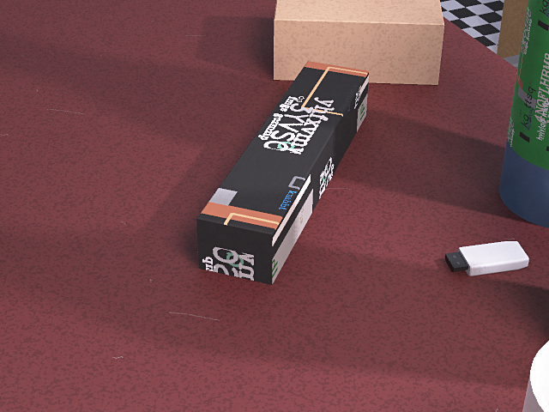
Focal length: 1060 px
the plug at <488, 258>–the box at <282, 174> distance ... 129 millimetres.
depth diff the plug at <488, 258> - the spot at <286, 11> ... -173 millimetres.
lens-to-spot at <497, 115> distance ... 757 millimetres.
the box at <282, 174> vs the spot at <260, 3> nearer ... The box at <282, 174>.
